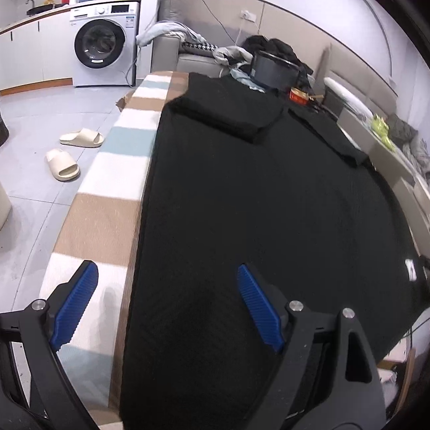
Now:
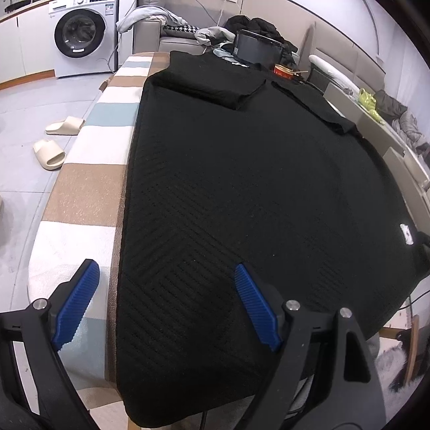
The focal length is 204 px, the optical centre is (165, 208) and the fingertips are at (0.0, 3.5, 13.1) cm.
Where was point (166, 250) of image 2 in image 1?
[177, 289]
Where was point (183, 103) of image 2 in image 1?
[200, 134]
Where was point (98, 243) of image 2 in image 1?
[110, 277]
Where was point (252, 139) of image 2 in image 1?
[266, 176]
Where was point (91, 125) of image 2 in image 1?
[108, 152]
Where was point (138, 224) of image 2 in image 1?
[151, 259]
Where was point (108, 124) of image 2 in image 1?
[124, 152]
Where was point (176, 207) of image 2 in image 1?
[188, 245]
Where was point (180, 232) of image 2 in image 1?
[191, 270]
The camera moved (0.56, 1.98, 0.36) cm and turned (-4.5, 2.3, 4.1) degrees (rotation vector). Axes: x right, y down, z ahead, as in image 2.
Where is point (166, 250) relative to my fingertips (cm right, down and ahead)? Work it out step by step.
Same point in image 1: (177, 289)
Lens distortion: too large to triangulate
Estimated depth ≈ 13.9 cm
Right of the camera = (x − centre x) × depth / focal length = (166 − 165) × 13.9 / 204 = 0.1 cm
Down from the camera = (y − centre y) × depth / focal length = (250 − 208) × 13.9 / 204 = 2.9 cm
Offset = (right, down, depth) − fingertips = (0.1, 2.9, 13.9) − (0.0, 3.5, 13.1) = (0.1, -0.6, 0.8) cm
If I closed now, would that point be between the fingertips? maybe
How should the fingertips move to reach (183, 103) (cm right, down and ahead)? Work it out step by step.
Same point in image 1: (200, 134)
Lens distortion: too large to triangulate
Estimated depth ≈ 27.2 cm
Right of the camera ≈ 2.7 cm
Down from the camera ≈ -15.5 cm
Offset = (right, down, depth) − fingertips = (2.7, -15.5, 27.2) − (0.0, 3.5, 13.1) = (2.7, -19.0, 14.1) cm
If I closed now, would that point be between the fingertips? no
